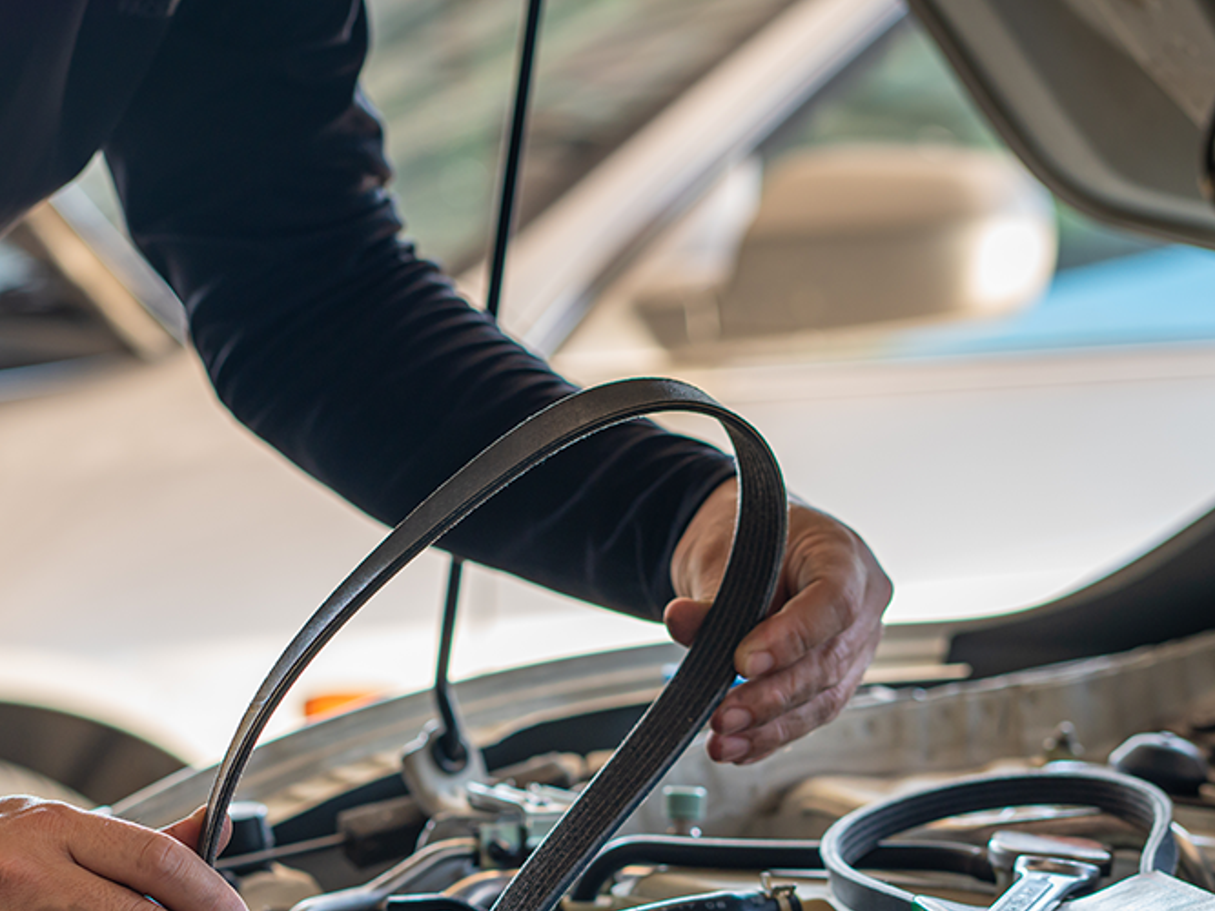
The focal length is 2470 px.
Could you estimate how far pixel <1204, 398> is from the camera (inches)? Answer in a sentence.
Along the camera's viewing axis, pixel <1204, 398> is 58.2 in out.
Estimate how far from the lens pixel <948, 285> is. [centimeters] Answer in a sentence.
Looking through the camera, pixel <948, 285> is about 140.1 cm away.
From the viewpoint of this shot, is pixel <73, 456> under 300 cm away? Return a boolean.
True
